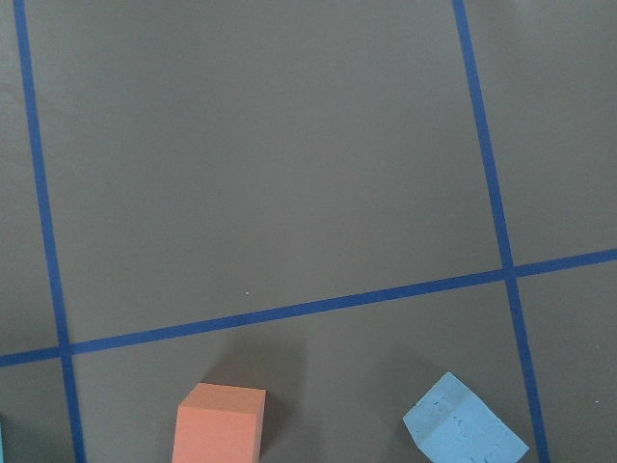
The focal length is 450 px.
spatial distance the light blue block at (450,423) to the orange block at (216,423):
175 mm
